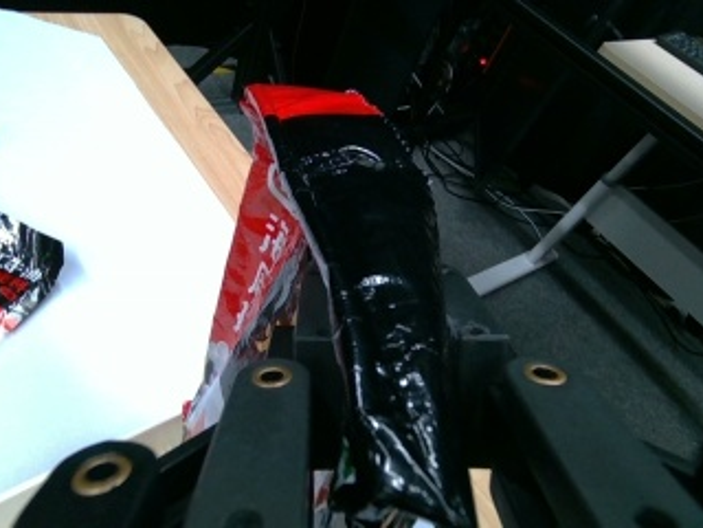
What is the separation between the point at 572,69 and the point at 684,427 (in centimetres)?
118.0

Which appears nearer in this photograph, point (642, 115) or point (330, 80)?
point (642, 115)

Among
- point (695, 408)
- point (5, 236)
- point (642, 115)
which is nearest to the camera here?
point (5, 236)

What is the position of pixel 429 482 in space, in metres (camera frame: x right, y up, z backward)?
(0.011, -0.030, -0.065)

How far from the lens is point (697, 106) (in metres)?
0.880

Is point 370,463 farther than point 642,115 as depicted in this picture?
No

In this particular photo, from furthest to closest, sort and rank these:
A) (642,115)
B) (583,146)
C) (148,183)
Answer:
(583,146), (642,115), (148,183)

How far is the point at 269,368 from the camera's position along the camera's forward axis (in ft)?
0.238

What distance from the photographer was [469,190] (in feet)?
6.022

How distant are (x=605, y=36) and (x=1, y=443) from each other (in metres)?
1.462

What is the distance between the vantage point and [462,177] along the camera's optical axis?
187.7 cm

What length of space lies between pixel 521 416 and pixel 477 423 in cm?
1.5

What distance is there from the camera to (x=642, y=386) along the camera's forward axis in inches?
58.92

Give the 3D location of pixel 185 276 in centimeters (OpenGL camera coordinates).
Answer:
(-12.8, -0.9, -36.4)

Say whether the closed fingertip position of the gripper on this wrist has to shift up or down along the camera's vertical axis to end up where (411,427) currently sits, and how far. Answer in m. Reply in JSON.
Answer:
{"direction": "down", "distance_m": 0.017}

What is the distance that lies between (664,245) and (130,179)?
1.456 meters

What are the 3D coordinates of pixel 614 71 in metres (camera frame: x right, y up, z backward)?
(0.446, 0.327, -0.822)

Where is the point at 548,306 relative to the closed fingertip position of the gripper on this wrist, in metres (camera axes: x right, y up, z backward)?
(0.634, -0.133, -1.461)

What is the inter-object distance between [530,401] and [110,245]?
1.179 ft

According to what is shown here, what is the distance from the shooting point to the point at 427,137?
1883 millimetres

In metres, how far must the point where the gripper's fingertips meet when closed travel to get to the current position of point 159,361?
0.250

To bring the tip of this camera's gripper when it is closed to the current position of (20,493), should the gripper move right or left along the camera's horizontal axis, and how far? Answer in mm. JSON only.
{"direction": "left", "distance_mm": 152}

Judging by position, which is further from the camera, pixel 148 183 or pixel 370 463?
pixel 148 183

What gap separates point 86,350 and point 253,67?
1.376 metres

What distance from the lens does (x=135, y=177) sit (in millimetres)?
407

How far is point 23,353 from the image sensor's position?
286mm

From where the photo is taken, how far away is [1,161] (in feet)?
1.202
